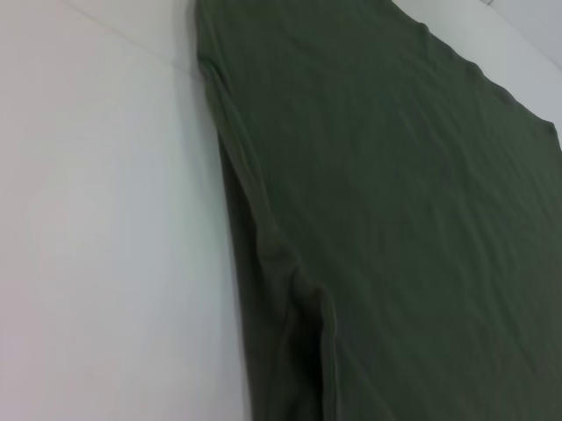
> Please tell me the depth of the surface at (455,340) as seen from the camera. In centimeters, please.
31.8 centimetres
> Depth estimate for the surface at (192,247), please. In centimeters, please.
23.6 centimetres
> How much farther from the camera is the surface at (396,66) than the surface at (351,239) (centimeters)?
18.4 centimetres
